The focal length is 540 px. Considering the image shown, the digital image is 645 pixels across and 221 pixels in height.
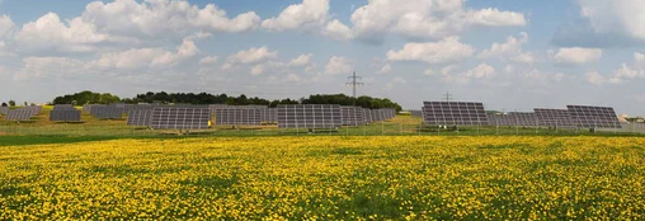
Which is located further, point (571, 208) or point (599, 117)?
point (599, 117)

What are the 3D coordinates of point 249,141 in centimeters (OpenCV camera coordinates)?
(-656, 279, 4793)

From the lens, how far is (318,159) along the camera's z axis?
30.9 meters

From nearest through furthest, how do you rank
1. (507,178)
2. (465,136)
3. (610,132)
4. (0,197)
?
1. (0,197)
2. (507,178)
3. (465,136)
4. (610,132)

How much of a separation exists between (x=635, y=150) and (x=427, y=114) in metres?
31.0

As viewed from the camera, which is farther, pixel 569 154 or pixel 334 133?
pixel 334 133

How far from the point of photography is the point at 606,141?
4702 centimetres

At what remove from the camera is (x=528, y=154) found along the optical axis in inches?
1364

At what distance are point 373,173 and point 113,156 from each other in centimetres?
1843

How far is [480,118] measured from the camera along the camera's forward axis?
6916cm

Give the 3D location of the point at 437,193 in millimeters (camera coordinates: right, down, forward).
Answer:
(4045, 2932, 19077)

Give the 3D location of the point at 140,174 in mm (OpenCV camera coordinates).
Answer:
(-8570, 3016, 24957)

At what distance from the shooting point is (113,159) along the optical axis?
32.6 m

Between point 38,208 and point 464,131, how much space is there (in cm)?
5800

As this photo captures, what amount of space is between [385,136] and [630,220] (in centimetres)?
3934

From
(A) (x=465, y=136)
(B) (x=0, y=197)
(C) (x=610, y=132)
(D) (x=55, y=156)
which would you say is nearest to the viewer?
(B) (x=0, y=197)

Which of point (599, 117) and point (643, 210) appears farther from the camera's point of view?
point (599, 117)

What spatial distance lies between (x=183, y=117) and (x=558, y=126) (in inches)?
1992

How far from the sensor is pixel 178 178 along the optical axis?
2336cm

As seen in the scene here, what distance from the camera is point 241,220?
1500 centimetres

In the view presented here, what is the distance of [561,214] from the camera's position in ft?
52.7

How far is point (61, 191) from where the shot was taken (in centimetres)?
2019

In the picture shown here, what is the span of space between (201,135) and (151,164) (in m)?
33.4
